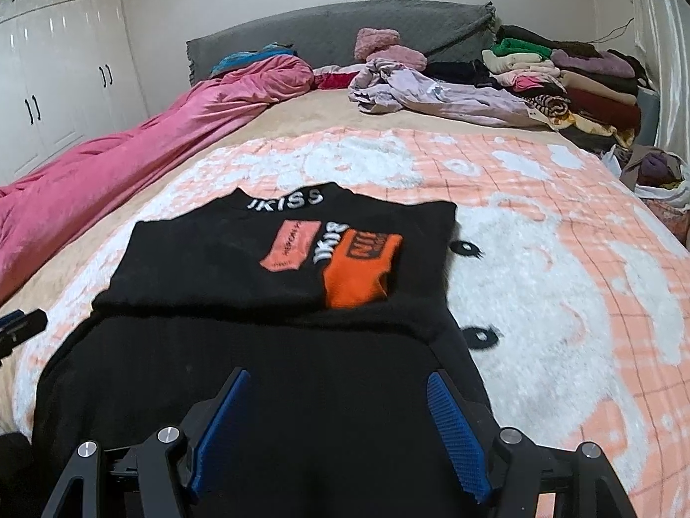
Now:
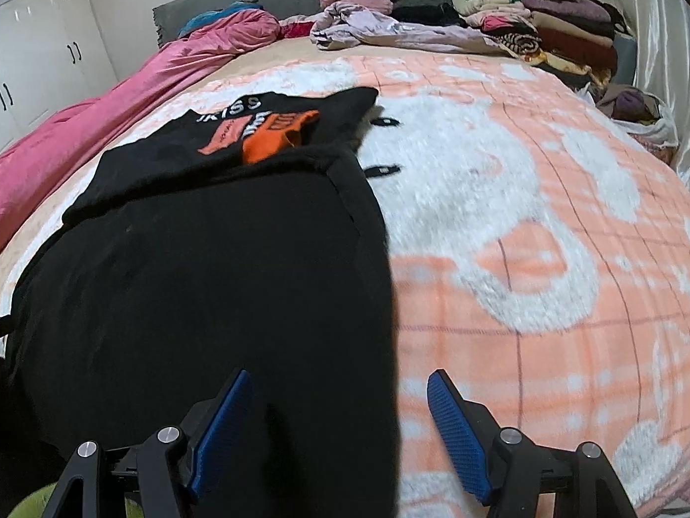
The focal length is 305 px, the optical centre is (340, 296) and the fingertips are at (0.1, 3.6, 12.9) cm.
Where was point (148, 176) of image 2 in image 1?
[204, 294]
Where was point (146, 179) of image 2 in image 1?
[202, 298]
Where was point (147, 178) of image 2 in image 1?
[202, 298]
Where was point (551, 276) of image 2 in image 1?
[615, 456]
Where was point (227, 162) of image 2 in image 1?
[307, 304]
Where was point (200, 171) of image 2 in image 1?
[274, 308]
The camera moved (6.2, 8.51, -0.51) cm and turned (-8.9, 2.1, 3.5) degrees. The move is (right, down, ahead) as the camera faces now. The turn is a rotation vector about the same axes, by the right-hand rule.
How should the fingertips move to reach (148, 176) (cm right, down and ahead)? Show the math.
Same point in image 1: (204, 294)
Lens distortion: too large to triangulate
Estimated depth ≈ 23.5 cm
Right of the camera ≈ -18.5 cm
Down from the camera ≈ -11.7 cm
Offset = (right, down, depth) - fingertips = (-18.5, -11.7, 23.5) - (0.1, 3.6, 12.9) = (-18.6, -15.3, 10.6) cm
Between the fingers? no
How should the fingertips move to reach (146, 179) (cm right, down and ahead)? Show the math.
Same point in image 1: (202, 298)
Lens distortion: too large to triangulate
Estimated depth ≈ 23.2 cm
Right of the camera ≈ -18.5 cm
Down from the camera ≈ -11.2 cm
Offset = (right, down, depth) - fingertips = (-18.5, -11.2, 23.2) - (0.1, 3.6, 12.9) = (-18.6, -14.8, 10.3) cm
Between the fingers? no
